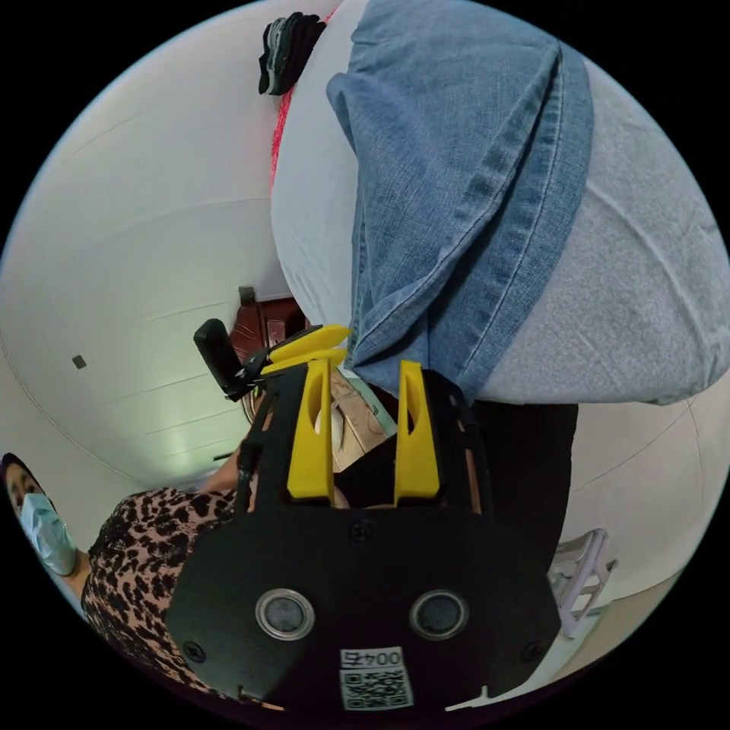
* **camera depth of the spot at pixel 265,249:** 1.24 meters
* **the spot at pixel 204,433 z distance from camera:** 1.93 meters
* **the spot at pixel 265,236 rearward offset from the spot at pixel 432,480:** 1.10 meters
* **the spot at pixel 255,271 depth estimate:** 1.30 meters
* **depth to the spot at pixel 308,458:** 0.07 meters
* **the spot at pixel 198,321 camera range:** 1.26 meters
